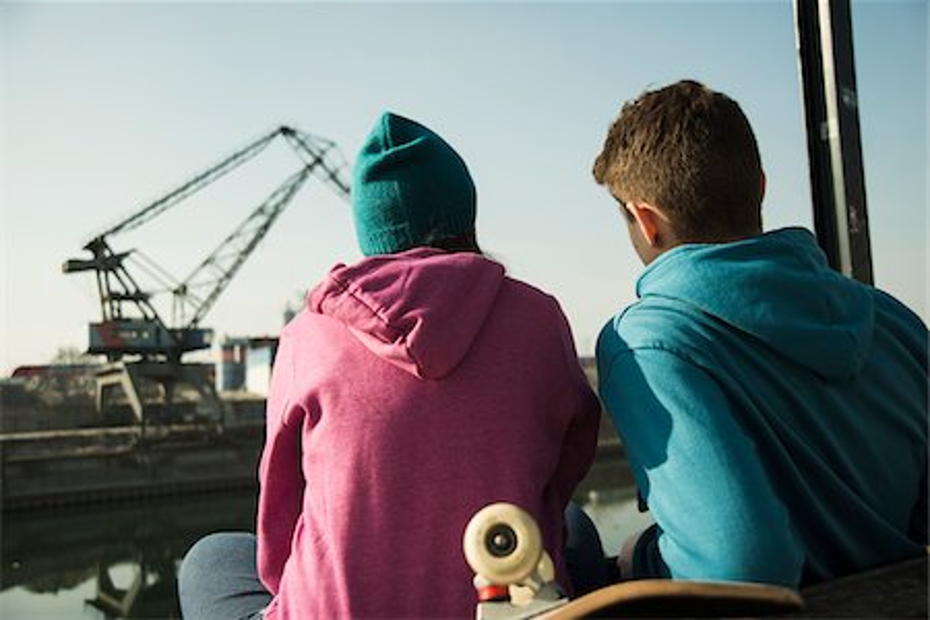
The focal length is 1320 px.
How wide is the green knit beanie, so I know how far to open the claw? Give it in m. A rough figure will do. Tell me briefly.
About 0.2 m across.

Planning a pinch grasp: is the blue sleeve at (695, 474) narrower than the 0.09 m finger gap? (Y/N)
N

